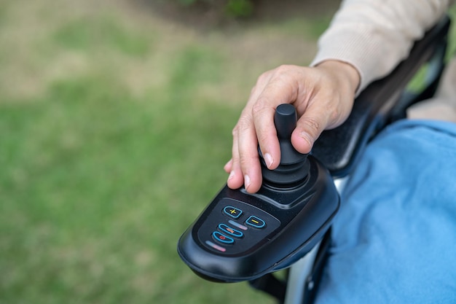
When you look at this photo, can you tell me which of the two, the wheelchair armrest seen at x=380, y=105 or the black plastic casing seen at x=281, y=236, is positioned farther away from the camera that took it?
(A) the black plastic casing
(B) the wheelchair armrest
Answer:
B
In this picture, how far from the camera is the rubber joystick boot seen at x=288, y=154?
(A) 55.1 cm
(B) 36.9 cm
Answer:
A
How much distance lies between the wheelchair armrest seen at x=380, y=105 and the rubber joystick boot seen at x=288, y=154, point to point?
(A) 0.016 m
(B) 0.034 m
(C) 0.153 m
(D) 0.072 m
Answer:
C
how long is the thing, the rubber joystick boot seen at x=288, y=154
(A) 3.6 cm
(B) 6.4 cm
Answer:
B
